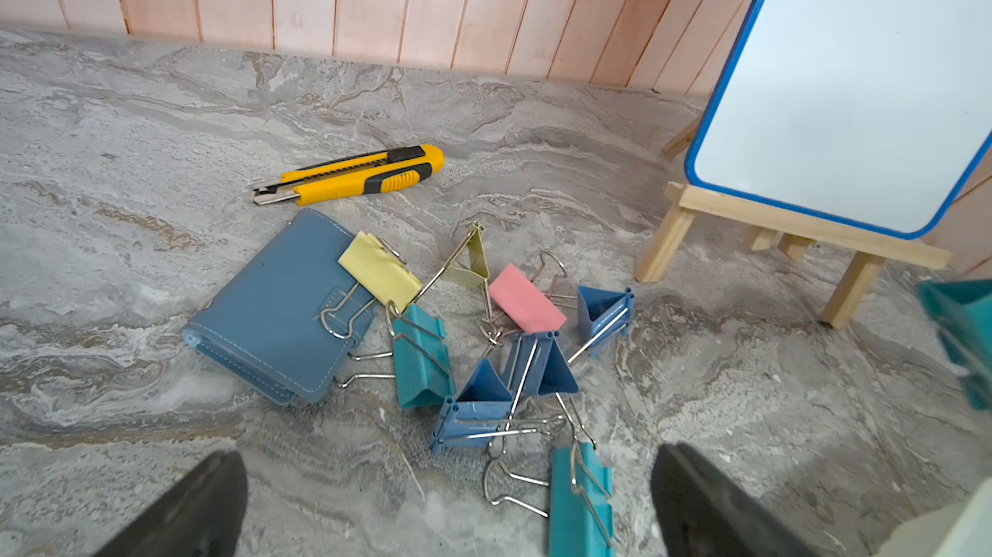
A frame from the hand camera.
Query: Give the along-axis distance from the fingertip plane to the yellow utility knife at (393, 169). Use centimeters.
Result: approximately 25.7 centimeters
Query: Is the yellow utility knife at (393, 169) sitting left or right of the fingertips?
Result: left
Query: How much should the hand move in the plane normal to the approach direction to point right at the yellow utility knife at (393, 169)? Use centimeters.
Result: left 4.4 centimeters / down 3.5 centimeters
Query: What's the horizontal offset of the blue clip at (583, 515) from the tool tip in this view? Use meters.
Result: right 0.067 meters
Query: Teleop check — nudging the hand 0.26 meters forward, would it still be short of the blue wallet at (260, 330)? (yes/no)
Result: no
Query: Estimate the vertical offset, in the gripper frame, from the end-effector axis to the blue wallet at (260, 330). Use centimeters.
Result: down 6.5 centimeters
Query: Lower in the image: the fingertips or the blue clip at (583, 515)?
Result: the blue clip at (583, 515)
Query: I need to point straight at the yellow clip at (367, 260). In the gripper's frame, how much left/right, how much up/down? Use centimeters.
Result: left 5.0 centimeters / down 5.4 centimeters
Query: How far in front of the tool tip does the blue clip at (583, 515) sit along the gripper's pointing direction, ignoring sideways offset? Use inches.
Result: approximately 2.6 inches
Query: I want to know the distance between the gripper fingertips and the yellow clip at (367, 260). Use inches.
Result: approximately 7.0 inches
